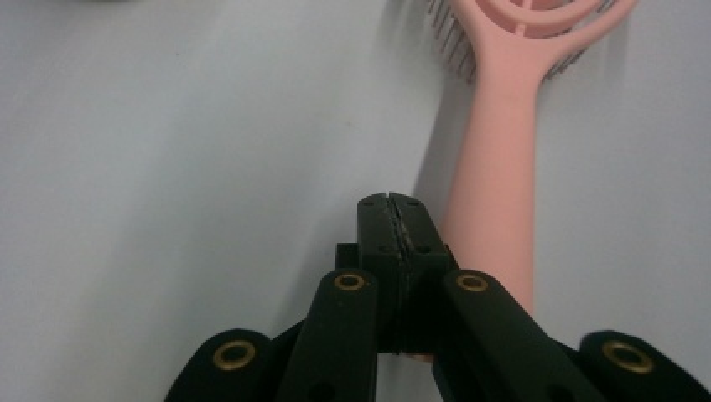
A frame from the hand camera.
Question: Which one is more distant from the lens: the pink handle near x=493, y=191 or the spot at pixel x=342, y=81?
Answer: spot at pixel x=342, y=81

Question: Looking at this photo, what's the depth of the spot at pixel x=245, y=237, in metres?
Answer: 0.128

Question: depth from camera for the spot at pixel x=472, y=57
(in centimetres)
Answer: 14.4

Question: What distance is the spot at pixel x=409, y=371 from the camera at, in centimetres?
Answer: 10.6

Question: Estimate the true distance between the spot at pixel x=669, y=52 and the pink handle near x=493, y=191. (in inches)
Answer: 5.1

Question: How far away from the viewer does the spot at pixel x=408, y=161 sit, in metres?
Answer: 0.136

